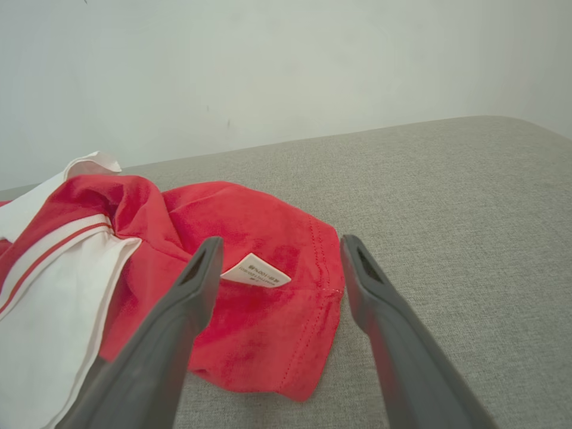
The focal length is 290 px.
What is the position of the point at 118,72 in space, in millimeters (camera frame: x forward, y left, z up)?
(566, 313, 265)

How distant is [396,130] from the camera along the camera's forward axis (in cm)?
43.1

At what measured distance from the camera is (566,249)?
192mm

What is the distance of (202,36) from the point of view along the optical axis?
1.750 feet

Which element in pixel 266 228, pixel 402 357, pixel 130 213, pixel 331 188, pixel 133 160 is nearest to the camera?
pixel 402 357

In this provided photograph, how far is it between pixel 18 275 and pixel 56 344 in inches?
2.47

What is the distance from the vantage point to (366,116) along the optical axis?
59.3 centimetres

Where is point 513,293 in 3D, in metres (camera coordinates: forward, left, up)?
(0.172, -0.141, -0.049)

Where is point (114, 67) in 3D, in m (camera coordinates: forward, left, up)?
(0.561, 0.319, 0.272)

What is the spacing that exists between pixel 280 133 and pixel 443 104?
0.323 metres

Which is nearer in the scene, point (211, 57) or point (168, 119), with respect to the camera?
point (211, 57)

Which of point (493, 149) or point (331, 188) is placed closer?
point (331, 188)

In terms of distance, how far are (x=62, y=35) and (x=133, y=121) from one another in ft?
0.581

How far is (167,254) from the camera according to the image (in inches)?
7.17

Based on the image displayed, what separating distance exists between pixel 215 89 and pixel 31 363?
52.1cm

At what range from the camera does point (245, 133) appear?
0.618m

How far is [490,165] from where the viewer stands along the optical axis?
0.295 m

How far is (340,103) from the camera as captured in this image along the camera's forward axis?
0.583 m

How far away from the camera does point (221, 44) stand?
0.539 meters

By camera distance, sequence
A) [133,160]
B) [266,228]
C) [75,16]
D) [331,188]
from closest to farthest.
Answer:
1. [266,228]
2. [331,188]
3. [75,16]
4. [133,160]

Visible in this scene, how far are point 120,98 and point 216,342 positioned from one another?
0.594m

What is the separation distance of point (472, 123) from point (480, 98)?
0.204 meters

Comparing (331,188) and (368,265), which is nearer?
(368,265)
